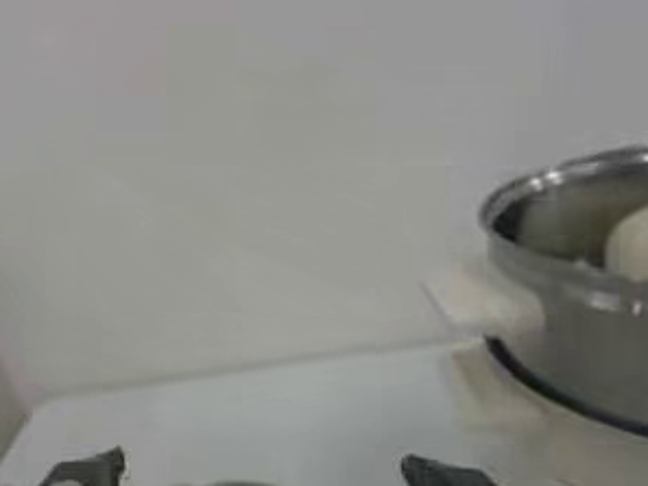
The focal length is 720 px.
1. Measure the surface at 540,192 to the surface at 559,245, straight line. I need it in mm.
39 millimeters
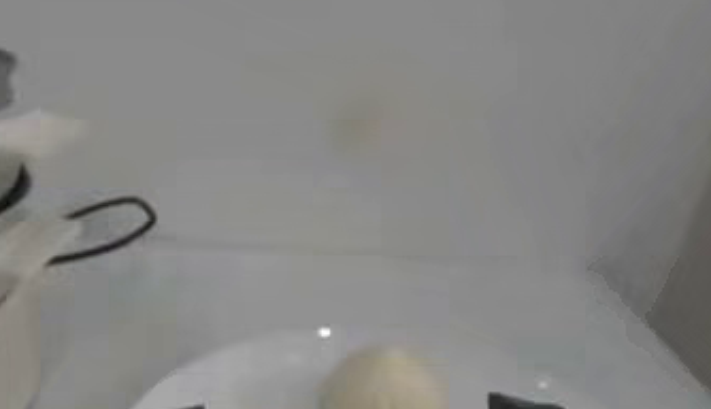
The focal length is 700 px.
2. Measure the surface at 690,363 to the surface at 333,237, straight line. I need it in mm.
439 millimeters
